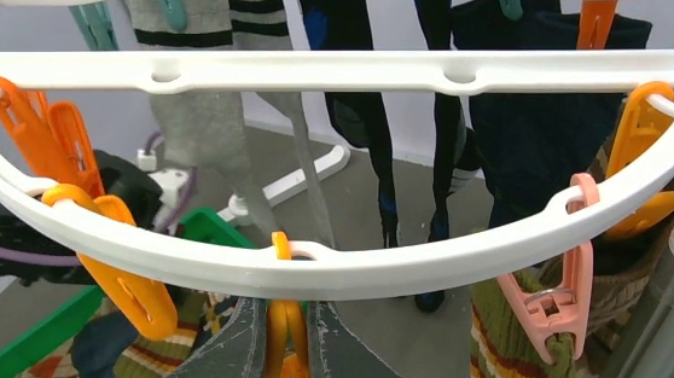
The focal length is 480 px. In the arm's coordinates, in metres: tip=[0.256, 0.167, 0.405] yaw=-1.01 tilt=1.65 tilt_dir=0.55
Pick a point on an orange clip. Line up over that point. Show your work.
Orange clip: at (143, 300)
Where the gripper would land: below the picture
Gap right in the picture ~ -0.059 m
Gap up in the picture ~ 0.013 m
Picture right, in the arm's axes = (cos(yaw), sin(yaw)) = (cos(-1.01), sin(-1.01)) = (0.532, -0.847)
Picture up, in the arm's axes = (-sin(yaw), cos(yaw)) = (0.847, 0.532)
Move = gap right * picture right + gap up * picture up = -0.059 * (0.532, -0.847) + 0.013 * (0.847, 0.532) = (-0.020, 0.057) m
Goal = tip + move = (0.256, 0.167) + (-0.020, 0.057) = (0.236, 0.224) m
Length of the move = sqrt((-0.020)**2 + 0.057**2) = 0.060 m
Lined up already (within 0.02 m)? 0.060 >= 0.02, so no
